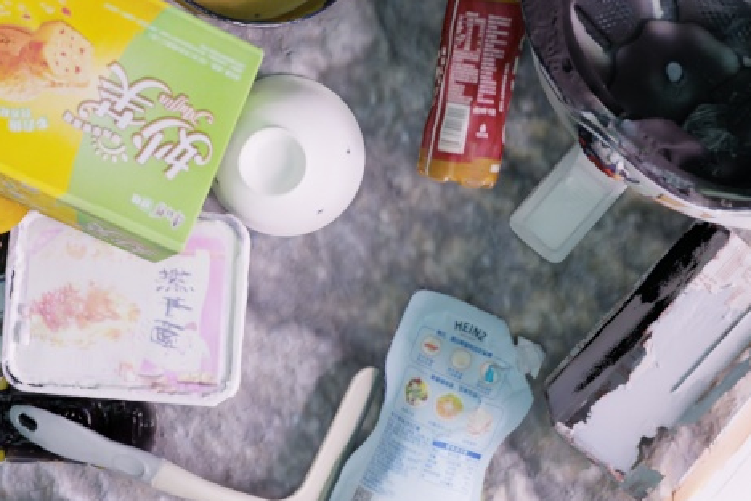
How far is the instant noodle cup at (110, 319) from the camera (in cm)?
106.4
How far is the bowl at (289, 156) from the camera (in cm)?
104.7
